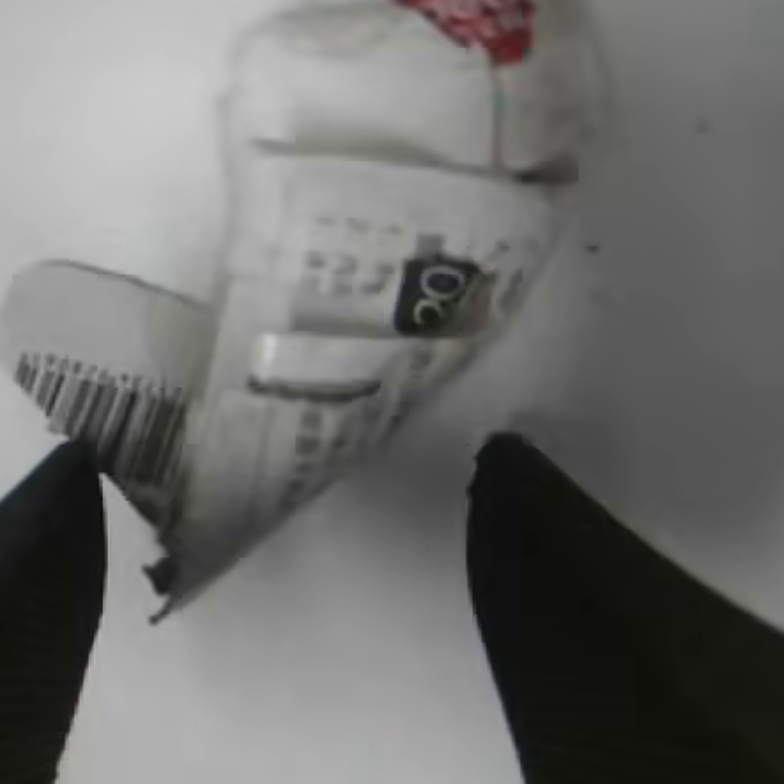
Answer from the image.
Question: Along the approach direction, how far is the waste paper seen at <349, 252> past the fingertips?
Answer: approximately 12 mm

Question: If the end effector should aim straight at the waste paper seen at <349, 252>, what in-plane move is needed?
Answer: right: 8 mm, up: 34 mm

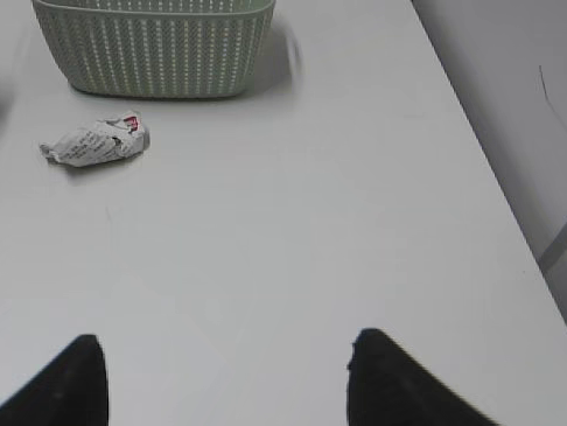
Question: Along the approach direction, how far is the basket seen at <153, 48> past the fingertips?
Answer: approximately 395 mm

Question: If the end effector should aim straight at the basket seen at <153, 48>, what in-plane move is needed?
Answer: left: 56 mm, up: 36 mm

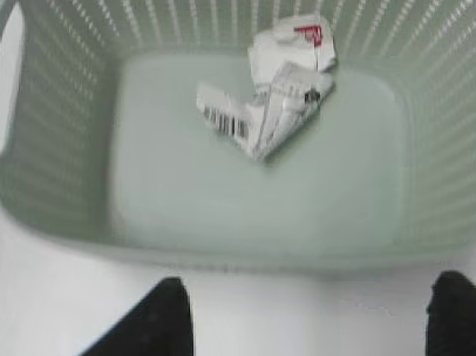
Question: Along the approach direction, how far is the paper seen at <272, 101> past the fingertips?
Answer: approximately 187 mm

